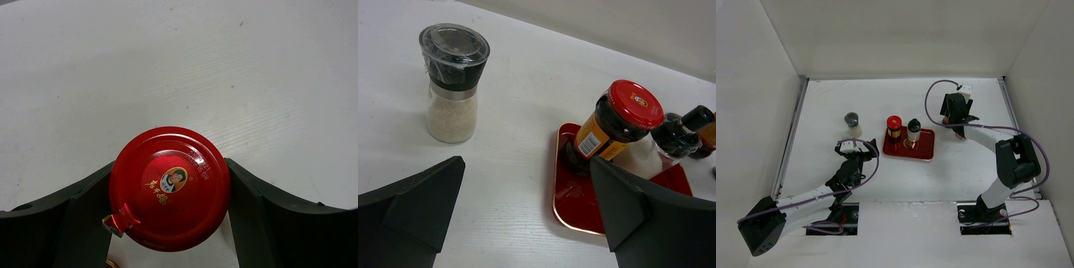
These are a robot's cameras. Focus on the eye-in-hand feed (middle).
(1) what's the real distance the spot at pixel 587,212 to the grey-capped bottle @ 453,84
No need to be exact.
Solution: 23 cm
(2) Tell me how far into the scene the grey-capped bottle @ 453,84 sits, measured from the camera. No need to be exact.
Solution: 21 cm
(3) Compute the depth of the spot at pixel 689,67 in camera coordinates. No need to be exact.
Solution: 69 cm
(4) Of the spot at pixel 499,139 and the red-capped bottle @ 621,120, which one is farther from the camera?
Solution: the spot at pixel 499,139
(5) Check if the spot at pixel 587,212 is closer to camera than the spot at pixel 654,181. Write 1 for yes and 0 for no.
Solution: 1
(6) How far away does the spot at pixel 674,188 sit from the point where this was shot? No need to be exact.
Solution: 37 cm
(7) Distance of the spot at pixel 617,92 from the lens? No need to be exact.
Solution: 23 cm
